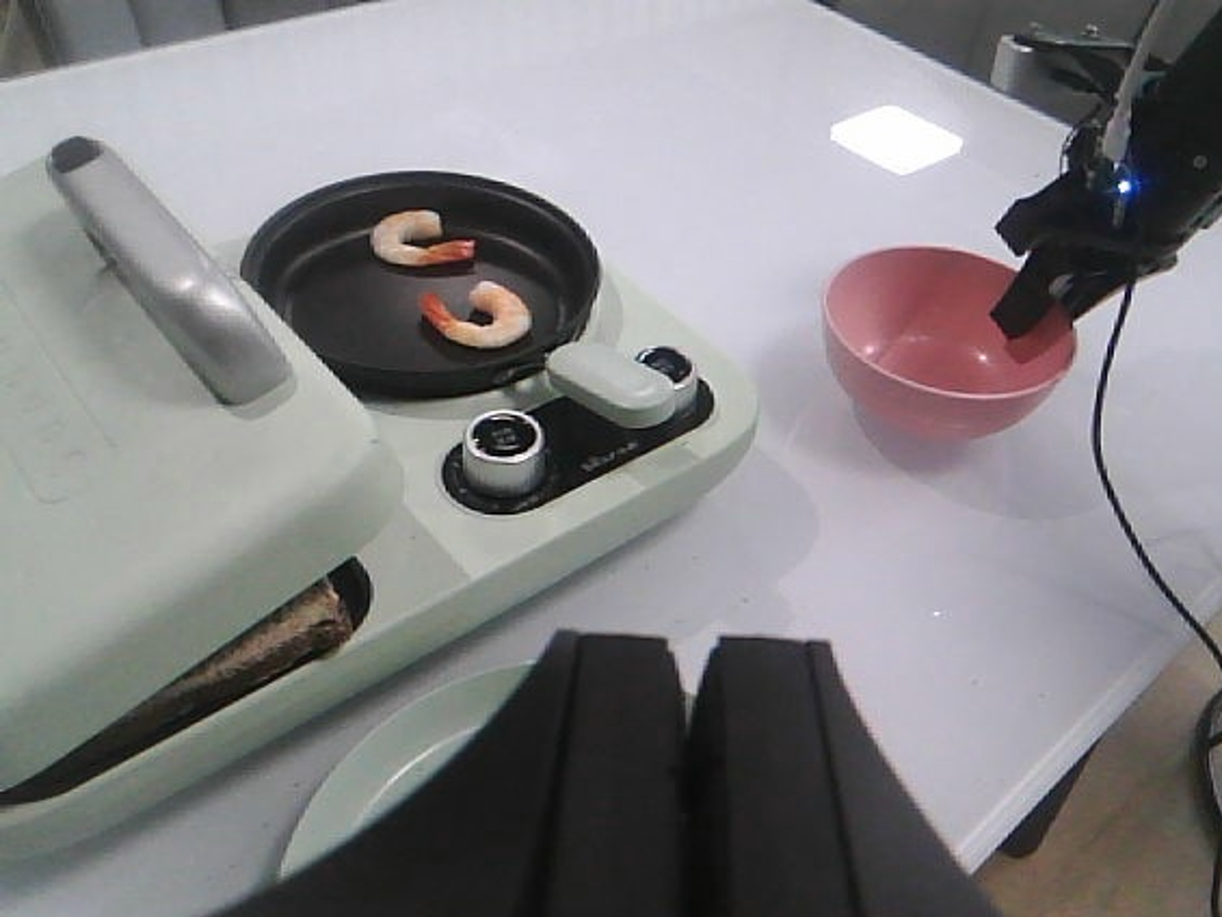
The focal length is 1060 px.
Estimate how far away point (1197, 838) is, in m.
1.337
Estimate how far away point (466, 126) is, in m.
0.773
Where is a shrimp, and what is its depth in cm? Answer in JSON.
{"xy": [412, 226], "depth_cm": 56.2}
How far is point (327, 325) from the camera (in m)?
0.507
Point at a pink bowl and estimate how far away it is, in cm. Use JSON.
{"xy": [920, 355], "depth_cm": 61.2}
